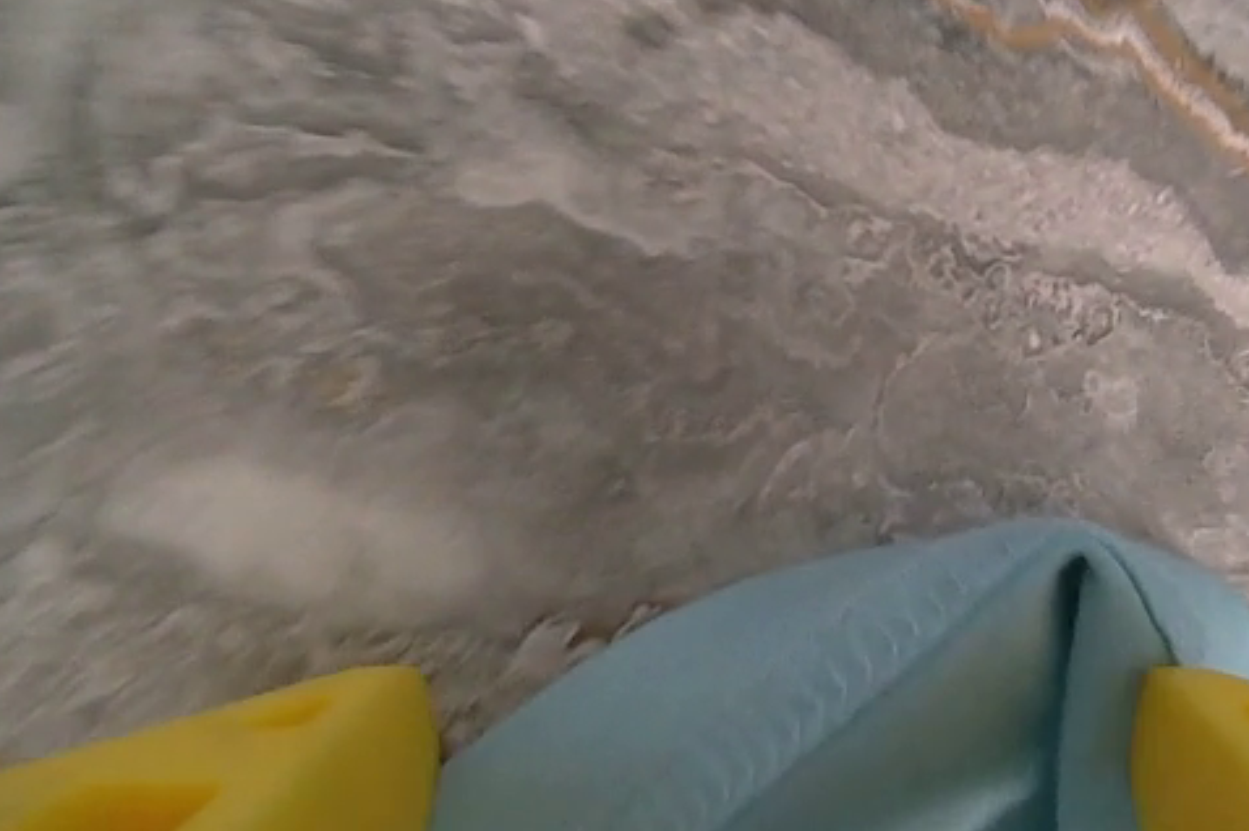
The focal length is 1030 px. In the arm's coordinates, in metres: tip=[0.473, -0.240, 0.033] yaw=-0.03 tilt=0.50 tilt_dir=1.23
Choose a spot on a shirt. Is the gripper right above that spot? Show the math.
Shirt: pixel (808, 756)
Where the gripper would land: (782, 727)
Gap right in the picture: about 0.001 m
Gap up in the picture: about 0.000 m
Picture right, in the arm's axes = (cos(yaw), sin(yaw)) = (cos(-0.03), sin(-0.03)) = (1.000, -0.030)
Picture up, in the arm's axes = (-sin(yaw), cos(yaw)) = (0.030, 1.000)
Move = gap right * picture right + gap up * picture up = 0.001 * (1.000, -0.030) + 0.000 * (0.030, 1.000) = (0.001, 0.000) m
Target = tip + move = (0.473, -0.240) + (0.001, 0.000) = (0.474, -0.240) m
Length of the move = sqrt(0.001^2 + 0.000^2) = 0.001 m
Lined up (within 0.02 m)? 0.001 < 0.02, so yes
